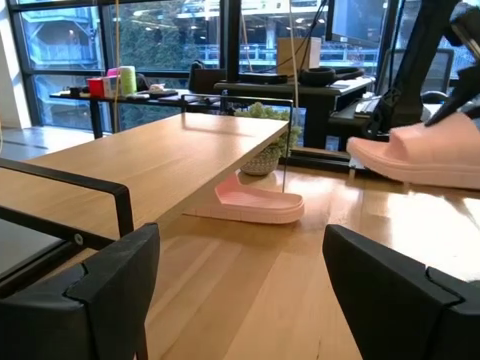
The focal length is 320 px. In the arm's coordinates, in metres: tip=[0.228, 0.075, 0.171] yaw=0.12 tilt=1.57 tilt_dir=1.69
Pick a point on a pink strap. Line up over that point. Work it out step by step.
Pink strap: pixel (446, 143)
Spot straight below the gripper: below the picture
Gap right in the picture ~ 0.266 m
Gap up in the picture ~ 0.283 m
Picture right, in the arm's axes = (cos(yaw), sin(yaw)) = (cos(0.12), sin(0.12)) = (0.993, 0.120)
Picture up, in the arm's axes = (-sin(yaw), cos(yaw)) = (-0.120, 0.993)
Move = gap right * picture right + gap up * picture up = 0.266 * (0.993, 0.120) + 0.283 * (-0.120, 0.993) = (0.230, 0.313) m
Target = tip + move = (0.228, 0.075) + (0.230, 0.313) = (0.458, 0.388) m
Distance to move = sqrt(0.230**2 + 0.313**2) = 0.388 m
Lined up already (within 0.02 m)? 0.388 >= 0.02, so no
